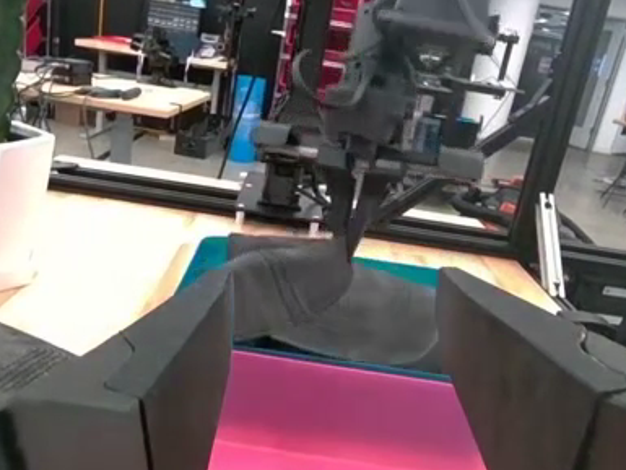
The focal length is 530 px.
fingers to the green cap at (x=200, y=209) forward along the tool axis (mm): not visible
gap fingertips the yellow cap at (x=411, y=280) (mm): no yellow cap visible
